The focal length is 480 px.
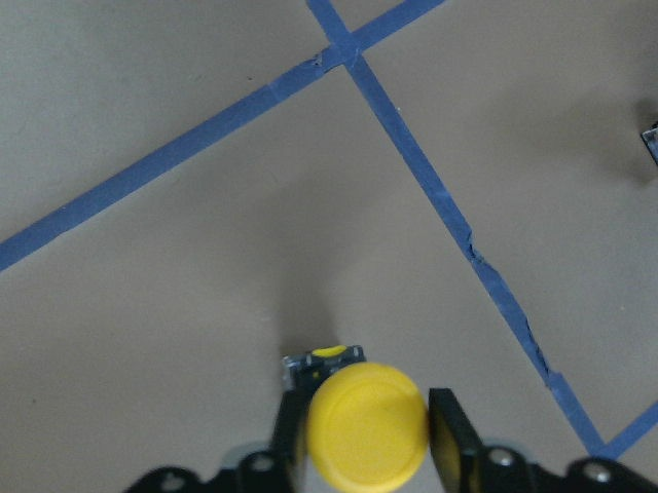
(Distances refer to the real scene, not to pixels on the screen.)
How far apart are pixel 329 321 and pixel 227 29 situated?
0.139 meters

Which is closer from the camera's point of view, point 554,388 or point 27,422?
point 27,422

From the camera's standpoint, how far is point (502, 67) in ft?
0.765

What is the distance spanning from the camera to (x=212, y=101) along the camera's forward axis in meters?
0.211

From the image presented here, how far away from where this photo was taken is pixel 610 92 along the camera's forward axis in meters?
0.242

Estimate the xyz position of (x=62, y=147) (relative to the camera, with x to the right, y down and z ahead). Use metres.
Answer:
(-0.113, -0.042, 0.201)

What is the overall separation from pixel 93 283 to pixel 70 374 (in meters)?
0.039

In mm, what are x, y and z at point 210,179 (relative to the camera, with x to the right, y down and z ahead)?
(-53, -30, 211)

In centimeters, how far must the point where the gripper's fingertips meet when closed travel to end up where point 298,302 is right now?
7.0

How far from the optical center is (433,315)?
227mm

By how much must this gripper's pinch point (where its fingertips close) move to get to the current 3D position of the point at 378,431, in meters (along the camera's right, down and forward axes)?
(0.003, 0.000, -0.011)

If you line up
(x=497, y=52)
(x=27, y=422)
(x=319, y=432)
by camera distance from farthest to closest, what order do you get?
1. (x=497, y=52)
2. (x=27, y=422)
3. (x=319, y=432)

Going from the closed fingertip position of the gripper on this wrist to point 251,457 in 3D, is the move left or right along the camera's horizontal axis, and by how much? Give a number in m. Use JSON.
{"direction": "left", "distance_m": 0.030}

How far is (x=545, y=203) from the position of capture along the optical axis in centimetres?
23.6

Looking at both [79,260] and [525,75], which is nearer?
[79,260]

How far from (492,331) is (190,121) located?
17.1 cm

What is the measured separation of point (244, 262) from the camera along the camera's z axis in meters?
0.213

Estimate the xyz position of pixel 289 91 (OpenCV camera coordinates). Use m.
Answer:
(-0.019, -0.070, 0.216)

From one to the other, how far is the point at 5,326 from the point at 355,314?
148 millimetres

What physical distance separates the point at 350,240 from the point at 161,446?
0.400 feet

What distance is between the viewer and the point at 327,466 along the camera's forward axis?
146mm

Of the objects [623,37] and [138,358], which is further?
[623,37]

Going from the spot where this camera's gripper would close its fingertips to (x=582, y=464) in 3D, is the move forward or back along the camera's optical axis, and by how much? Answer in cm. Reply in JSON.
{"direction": "back", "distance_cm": 5.4}

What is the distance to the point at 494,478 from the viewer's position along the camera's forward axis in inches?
4.09

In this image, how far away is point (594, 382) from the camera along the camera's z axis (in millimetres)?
240

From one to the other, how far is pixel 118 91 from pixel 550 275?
0.218 metres

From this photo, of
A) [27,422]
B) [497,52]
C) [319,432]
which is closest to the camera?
[319,432]
